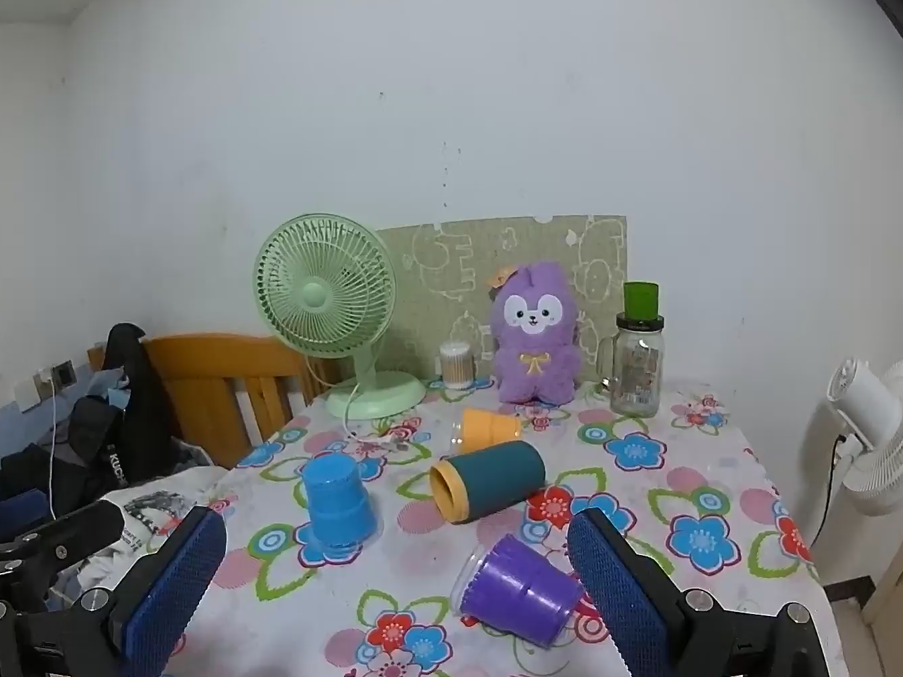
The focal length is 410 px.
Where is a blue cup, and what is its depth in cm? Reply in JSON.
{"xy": [337, 501], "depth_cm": 36.5}
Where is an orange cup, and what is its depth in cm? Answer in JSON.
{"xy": [488, 429], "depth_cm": 45.9}
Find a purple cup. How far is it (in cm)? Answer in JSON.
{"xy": [523, 588], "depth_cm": 24.4}
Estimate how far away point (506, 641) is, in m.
0.258
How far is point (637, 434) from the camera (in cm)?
48.4
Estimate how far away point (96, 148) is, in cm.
82.2
